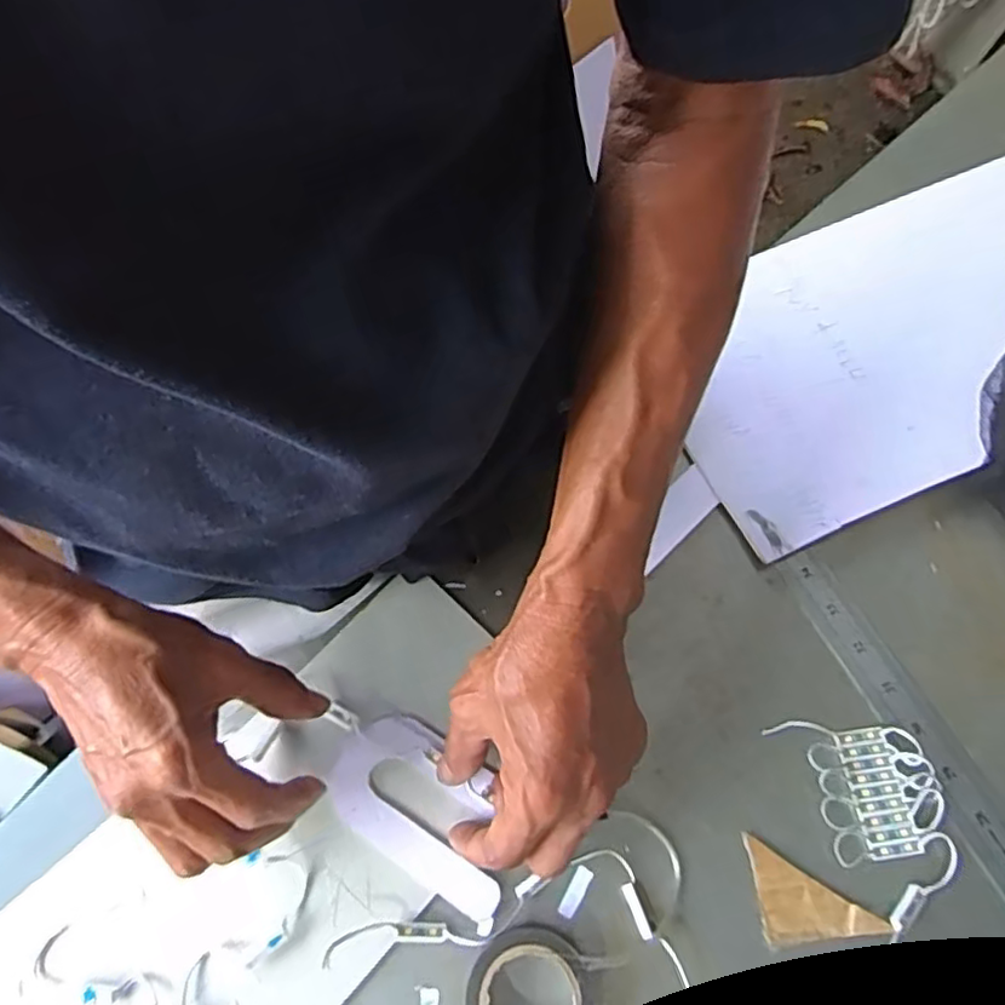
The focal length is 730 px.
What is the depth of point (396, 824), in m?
0.382
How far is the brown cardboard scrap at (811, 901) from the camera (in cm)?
37.5
